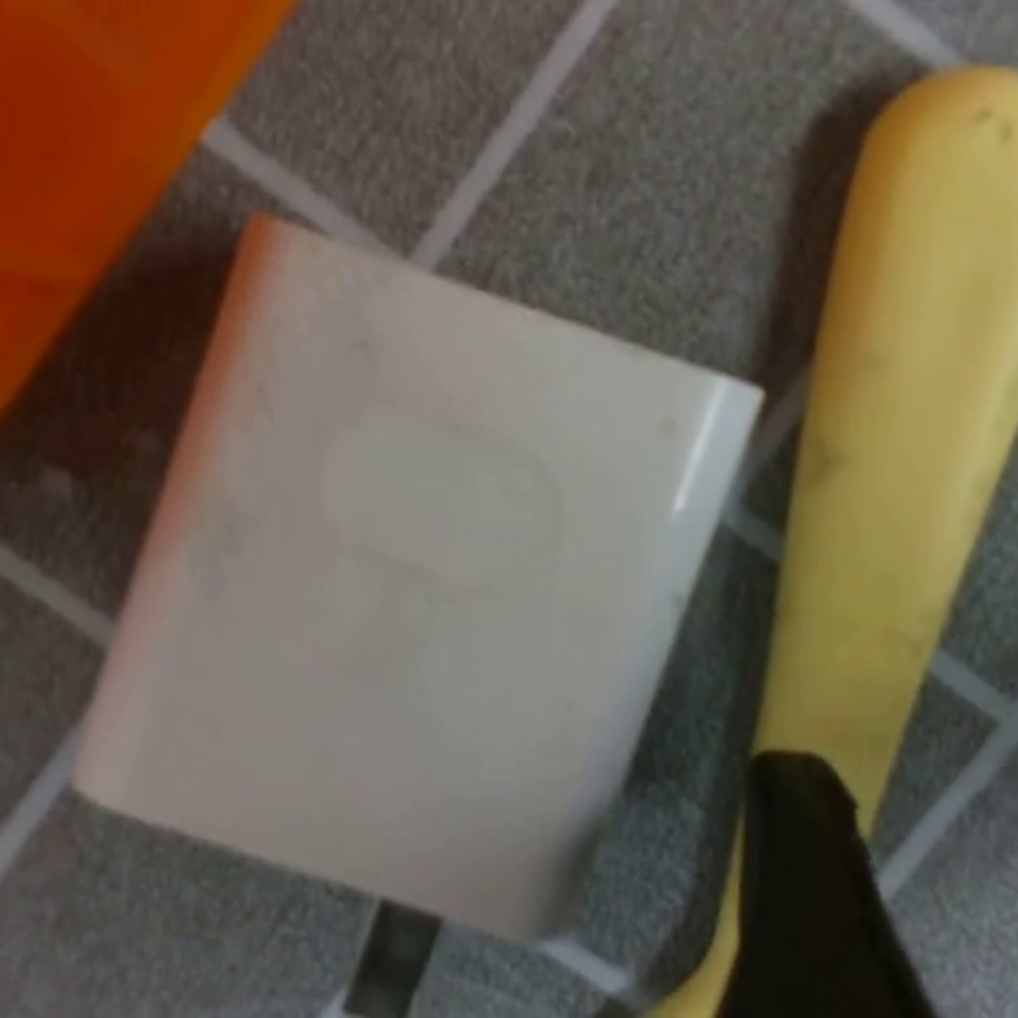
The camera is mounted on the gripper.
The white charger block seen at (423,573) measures 4 centimeters across.
